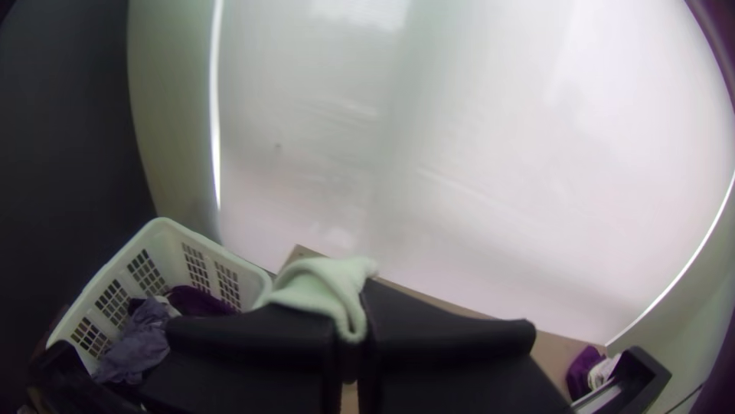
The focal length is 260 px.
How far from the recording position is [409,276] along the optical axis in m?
0.783

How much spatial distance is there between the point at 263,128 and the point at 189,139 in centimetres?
34.9

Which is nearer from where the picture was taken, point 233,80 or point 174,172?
point 233,80

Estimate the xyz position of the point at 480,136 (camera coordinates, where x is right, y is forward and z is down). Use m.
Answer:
(0.282, 0.501, -0.161)

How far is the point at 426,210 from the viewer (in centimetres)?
64.3

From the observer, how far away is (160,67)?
2.130 feet

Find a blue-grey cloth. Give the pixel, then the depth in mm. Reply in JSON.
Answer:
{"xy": [138, 340], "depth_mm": 452}

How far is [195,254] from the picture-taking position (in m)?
0.625

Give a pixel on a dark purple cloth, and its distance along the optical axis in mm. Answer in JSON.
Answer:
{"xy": [199, 300], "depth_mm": 684}

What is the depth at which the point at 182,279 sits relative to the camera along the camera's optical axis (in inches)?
27.90

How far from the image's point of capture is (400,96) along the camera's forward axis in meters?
0.511

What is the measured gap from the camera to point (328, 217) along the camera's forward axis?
75.4 centimetres

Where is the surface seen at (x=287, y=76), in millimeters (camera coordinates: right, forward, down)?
(-146, 557, -322)

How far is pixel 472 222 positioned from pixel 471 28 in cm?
45.6

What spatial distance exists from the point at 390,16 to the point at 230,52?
16.61 inches

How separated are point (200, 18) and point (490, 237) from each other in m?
1.010

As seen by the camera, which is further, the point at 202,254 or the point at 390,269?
the point at 390,269

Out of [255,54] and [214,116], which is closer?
[255,54]

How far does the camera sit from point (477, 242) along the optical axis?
64.4cm
